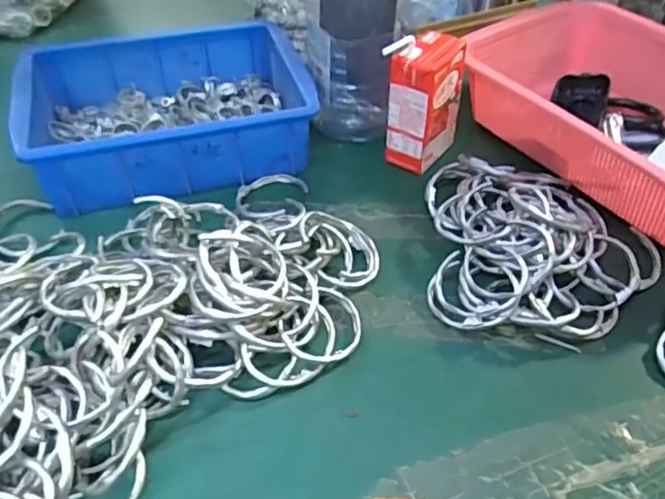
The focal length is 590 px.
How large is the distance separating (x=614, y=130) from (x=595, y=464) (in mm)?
318

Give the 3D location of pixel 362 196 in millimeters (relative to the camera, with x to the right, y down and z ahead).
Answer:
(27, -47, 531)

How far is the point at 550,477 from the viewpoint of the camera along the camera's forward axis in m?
0.347

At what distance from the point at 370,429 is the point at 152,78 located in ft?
1.392

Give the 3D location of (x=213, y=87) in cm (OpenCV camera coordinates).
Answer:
(-11.9, -16.3, 60.4)

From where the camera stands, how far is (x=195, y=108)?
579 millimetres

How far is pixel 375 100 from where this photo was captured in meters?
0.576

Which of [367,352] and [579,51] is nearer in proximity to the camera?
[367,352]

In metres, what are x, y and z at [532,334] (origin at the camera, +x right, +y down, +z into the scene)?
(0.145, 0.062, 0.423)

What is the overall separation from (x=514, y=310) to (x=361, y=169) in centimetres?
21.8

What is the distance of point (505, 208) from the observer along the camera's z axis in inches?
18.80

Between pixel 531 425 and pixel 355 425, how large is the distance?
0.370 feet

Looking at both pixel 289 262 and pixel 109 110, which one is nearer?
pixel 289 262

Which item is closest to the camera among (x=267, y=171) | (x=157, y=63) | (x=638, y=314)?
(x=638, y=314)

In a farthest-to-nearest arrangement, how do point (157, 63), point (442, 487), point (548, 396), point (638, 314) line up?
point (157, 63) → point (638, 314) → point (548, 396) → point (442, 487)

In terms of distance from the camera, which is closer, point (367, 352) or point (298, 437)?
point (298, 437)

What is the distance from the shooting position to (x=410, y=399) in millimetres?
383

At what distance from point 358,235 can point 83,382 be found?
0.226 meters

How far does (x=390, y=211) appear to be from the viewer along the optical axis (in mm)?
513

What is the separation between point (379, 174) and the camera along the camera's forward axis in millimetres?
556

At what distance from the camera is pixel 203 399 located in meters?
0.383

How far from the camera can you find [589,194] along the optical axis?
1.684 ft

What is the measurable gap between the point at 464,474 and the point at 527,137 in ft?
1.058
